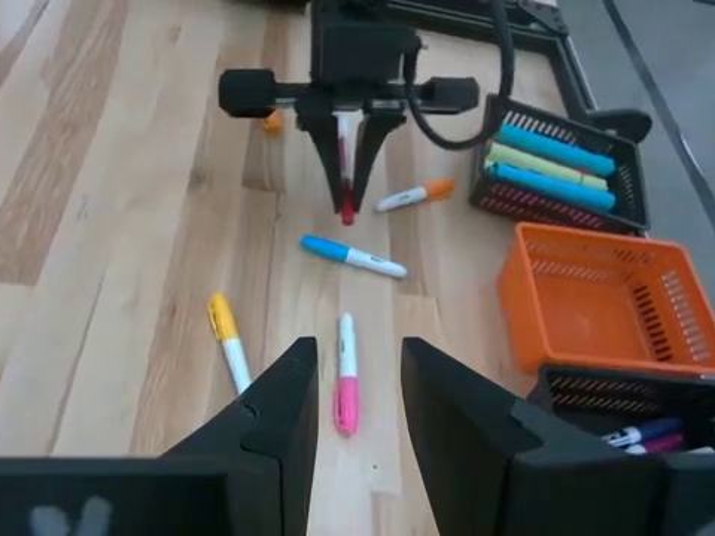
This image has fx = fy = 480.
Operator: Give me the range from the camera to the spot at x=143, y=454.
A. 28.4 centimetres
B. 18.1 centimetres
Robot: A
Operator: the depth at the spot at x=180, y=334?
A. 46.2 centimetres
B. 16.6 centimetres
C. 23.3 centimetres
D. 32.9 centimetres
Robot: D
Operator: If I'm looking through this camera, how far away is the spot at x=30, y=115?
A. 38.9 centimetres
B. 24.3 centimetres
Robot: A
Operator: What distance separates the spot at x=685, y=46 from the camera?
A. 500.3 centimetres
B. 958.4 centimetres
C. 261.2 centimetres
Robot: C
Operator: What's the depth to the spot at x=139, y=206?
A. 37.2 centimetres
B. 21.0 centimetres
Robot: A
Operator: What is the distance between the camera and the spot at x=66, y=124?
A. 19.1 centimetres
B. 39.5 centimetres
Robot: B
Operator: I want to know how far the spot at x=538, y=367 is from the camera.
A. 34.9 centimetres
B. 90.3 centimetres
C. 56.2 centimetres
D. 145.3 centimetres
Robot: A
